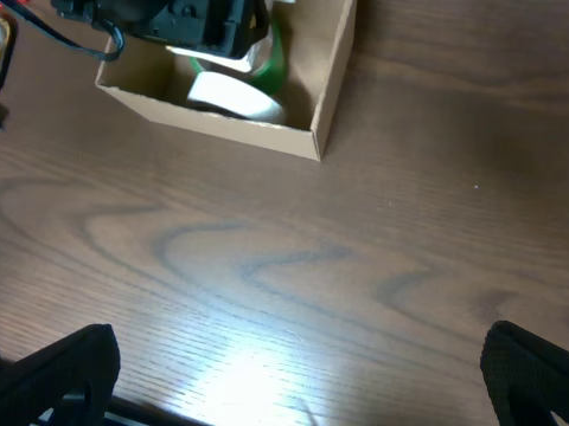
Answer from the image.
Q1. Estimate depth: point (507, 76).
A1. about 37.3 centimeters

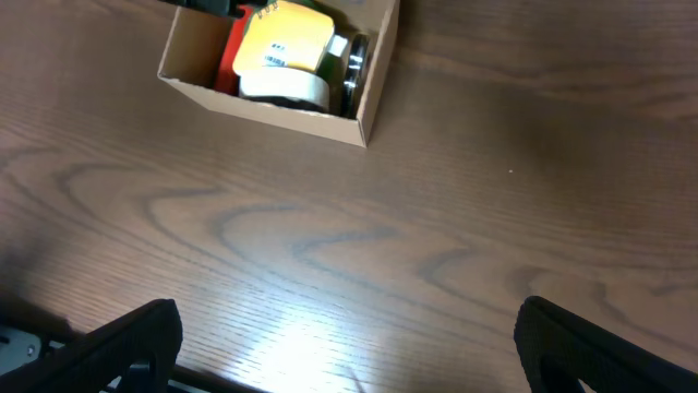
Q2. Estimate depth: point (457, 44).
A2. about 39.2 centimeters

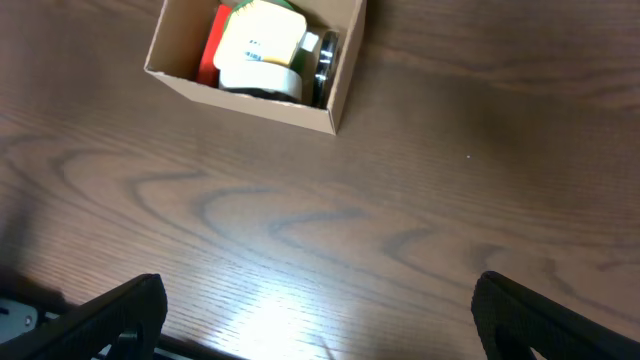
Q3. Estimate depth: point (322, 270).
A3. about 37.6 centimeters

